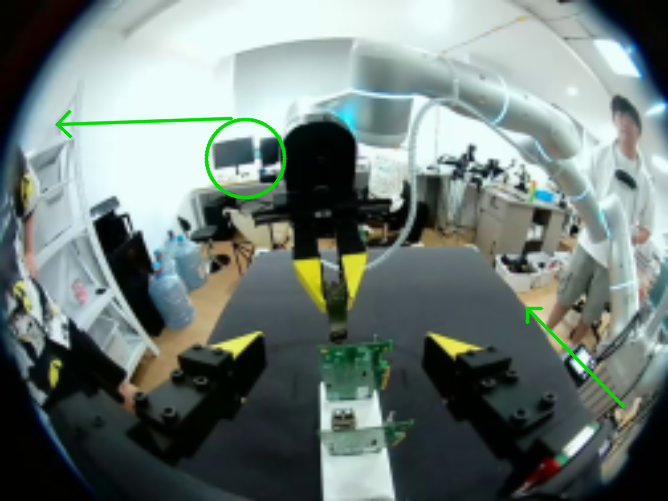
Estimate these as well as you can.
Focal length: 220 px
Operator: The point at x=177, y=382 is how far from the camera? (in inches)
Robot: 2.1 inches.
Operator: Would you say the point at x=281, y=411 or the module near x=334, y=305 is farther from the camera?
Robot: The point at x=281, y=411.
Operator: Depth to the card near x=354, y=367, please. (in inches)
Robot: 7.6 inches.
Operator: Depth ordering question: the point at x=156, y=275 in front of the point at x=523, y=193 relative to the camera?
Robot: Yes.
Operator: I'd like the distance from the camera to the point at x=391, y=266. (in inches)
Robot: 21.8 inches.
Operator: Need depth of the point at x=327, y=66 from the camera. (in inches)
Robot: 78.1 inches.
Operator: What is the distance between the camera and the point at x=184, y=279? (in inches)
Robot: 61.1 inches.
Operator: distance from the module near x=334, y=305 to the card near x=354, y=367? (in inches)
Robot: 3.0 inches.
